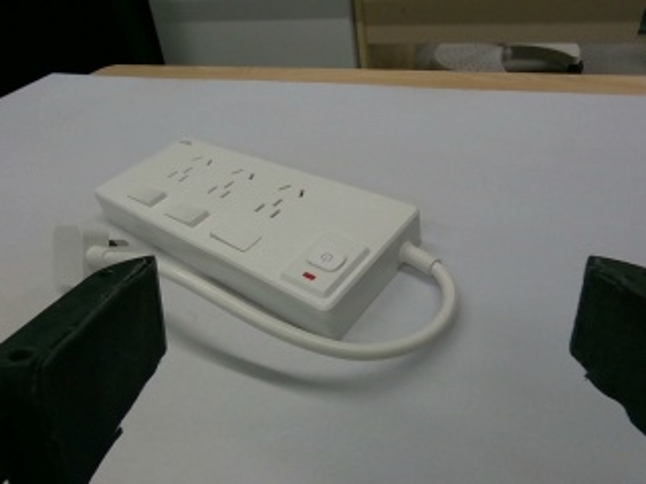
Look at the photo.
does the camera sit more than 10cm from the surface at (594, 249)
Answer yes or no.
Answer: yes
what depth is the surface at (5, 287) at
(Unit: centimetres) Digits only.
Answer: 27.7
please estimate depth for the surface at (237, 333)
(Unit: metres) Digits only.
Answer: 0.222
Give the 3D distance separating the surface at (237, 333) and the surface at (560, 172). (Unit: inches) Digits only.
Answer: 9.0
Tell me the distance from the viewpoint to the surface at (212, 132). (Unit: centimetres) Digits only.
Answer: 41.0
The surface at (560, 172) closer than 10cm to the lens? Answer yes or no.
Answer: no
